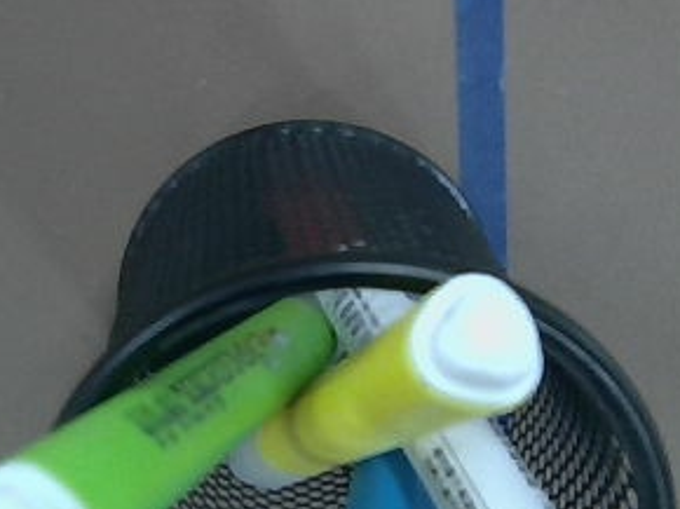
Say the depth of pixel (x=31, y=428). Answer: The depth is 9.6 inches.
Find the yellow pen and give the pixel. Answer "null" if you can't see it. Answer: (x=404, y=378)
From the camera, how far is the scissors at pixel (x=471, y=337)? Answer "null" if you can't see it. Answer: null
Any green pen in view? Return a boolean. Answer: True
